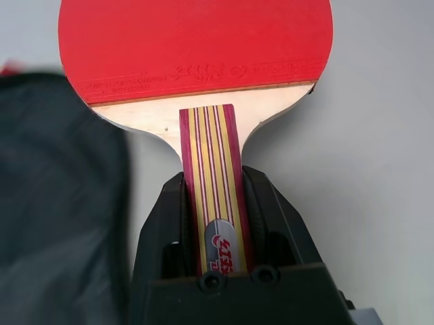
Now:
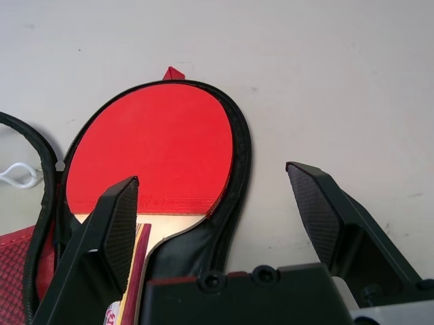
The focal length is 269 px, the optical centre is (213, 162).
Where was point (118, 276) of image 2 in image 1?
on the gripper
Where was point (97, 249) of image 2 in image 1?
on the gripper
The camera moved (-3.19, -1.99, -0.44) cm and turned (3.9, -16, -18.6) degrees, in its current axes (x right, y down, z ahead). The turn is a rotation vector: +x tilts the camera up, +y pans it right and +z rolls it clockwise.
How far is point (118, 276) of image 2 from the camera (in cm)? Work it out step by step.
Match in image 1: it moves with the camera, so can't triangulate
Depth ≈ 9.1 cm
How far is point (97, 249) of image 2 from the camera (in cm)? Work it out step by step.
Match in image 1: it moves with the camera, so can't triangulate
Depth ≈ 8.0 cm
